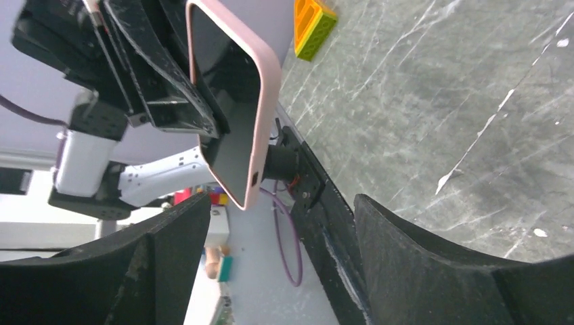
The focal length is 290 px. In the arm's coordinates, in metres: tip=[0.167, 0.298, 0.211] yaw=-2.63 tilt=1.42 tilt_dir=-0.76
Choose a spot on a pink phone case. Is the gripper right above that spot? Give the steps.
Pink phone case: pixel (239, 33)
Where the gripper would land: (504, 225)
Offset right in the image: about 0.026 m (as if seen from straight overhead; perspective puts the point's pixel left of the landing spot)
Offset up in the image: about 0.069 m
Image right, in the arm's axes = (cos(yaw), sin(yaw)) = (cos(-2.63), sin(-2.63)) = (-0.872, -0.490)
Image up, in the arm's axes = (-sin(yaw), cos(yaw)) = (0.490, -0.872)
Move = offset right * image right + offset up * image up = 0.026 * (-0.872, -0.490) + 0.069 * (0.490, -0.872) = (0.011, -0.073) m
Target = tip + move = (0.167, 0.298) + (0.011, -0.073) = (0.178, 0.225) m
Distance to move = sqrt(0.011^2 + (-0.073)^2) = 0.074 m
Lined up (within 0.02 m)? 0.074 >= 0.02, so no
